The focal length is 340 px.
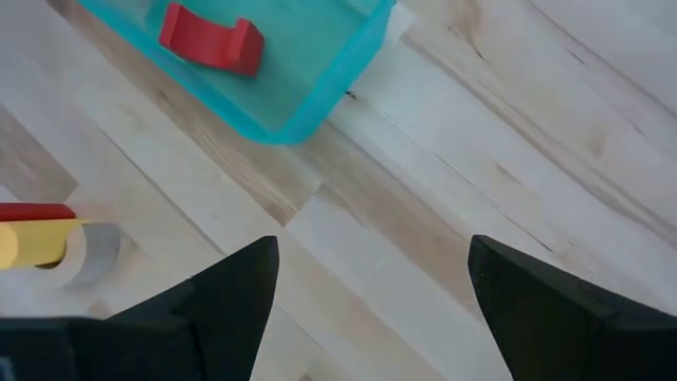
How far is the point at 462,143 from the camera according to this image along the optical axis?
0.232 metres

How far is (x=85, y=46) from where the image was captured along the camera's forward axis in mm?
272

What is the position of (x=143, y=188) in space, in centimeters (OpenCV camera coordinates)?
(-15.5, -0.3, 26.0)

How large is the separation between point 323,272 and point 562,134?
18.6 cm

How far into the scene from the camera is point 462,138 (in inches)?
9.14

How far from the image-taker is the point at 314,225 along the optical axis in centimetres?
24.2

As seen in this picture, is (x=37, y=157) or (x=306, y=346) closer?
(x=306, y=346)

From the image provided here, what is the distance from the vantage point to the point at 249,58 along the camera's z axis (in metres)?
0.234

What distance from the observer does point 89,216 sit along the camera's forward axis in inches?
10.44

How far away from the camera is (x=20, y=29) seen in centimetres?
28.1

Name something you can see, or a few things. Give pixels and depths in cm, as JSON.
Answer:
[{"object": "red arch block", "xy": [212, 39], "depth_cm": 23.8}]

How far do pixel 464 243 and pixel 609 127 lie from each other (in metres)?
0.121

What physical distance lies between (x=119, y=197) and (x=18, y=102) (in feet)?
0.402

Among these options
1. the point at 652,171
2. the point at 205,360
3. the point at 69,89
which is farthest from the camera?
the point at 69,89

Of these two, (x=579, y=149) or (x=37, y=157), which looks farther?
(x=37, y=157)

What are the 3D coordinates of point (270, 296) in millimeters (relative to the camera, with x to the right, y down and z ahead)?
(-21, 30, 96)

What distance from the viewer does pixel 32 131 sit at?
275 millimetres

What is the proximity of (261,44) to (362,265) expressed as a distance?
0.569 ft
